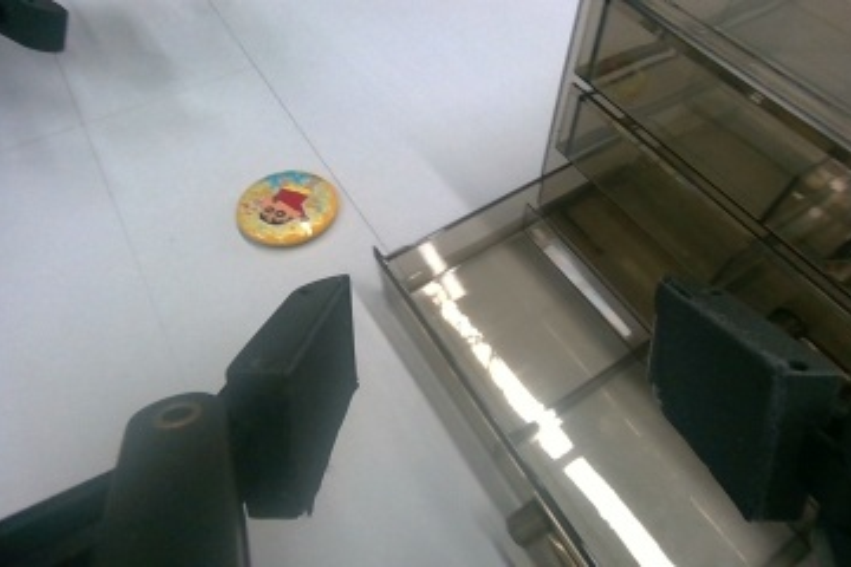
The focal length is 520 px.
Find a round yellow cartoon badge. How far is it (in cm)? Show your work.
Pixel: (287, 211)
Opposite edges: (237, 207), (336, 207)
Span in pixels = 336 − 237 = 99 px
Actual span ≈ 4.3 cm
Depth = focal length × actual span ÷ span in pixels = 520 × 4.3 ÷ 99 = 22.6 cm
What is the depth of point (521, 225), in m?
0.225
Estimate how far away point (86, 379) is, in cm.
18.7
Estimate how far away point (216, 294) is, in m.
0.208
